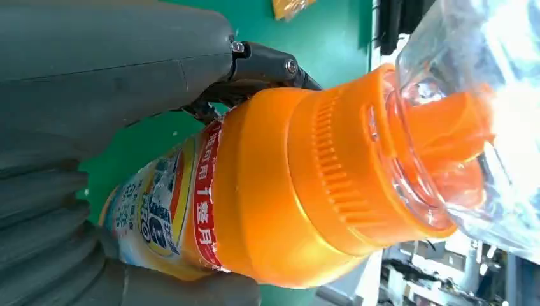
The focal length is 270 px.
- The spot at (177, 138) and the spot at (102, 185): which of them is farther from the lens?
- The spot at (177, 138).
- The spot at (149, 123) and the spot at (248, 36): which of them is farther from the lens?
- The spot at (248, 36).
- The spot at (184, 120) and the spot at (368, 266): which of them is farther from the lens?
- The spot at (368, 266).
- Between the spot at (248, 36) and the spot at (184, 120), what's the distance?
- 15.5 centimetres.
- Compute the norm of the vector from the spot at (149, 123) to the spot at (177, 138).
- 3.8 centimetres.
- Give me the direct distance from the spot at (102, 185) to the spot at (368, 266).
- 180.3 centimetres.
